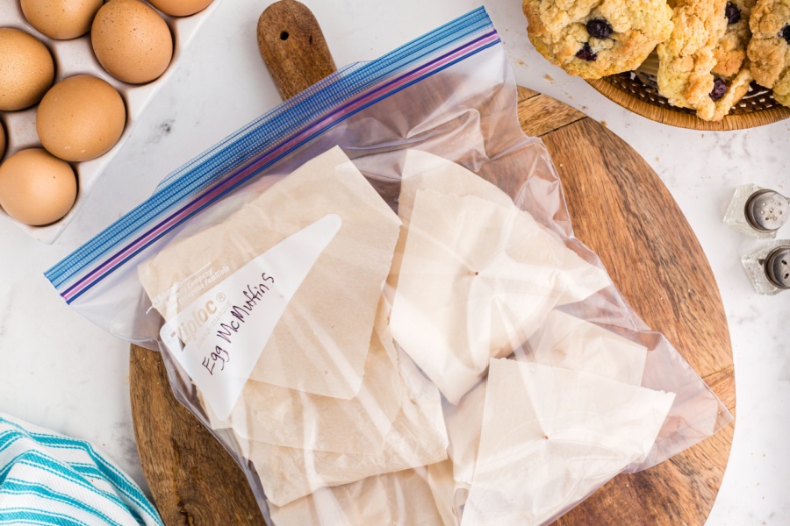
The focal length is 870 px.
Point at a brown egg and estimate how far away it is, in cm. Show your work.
Pixel: (81, 118)
Endpoints: (40, 139), (120, 96)
Size in pixels = sqrt((120 - 40)**2 + (139 - 96)**2) = 91 px
Real size ~ 4.8 cm
Depth = focal length * real size / size in pixels = 870 * 4.8 / 91 = 45.9 cm
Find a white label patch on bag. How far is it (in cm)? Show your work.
Pixel: (242, 316)
Endpoints: (191, 377), (330, 214)
Size in pixels = sqrt((330 - 191)**2 + (377 - 214)**2) = 214 px
Real size ~ 10.4 cm
Depth = focal length * real size / size in pixels = 870 * 10.4 / 214 = 42.3 cm
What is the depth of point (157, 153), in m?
0.529
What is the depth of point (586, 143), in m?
0.511
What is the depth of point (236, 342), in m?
0.422
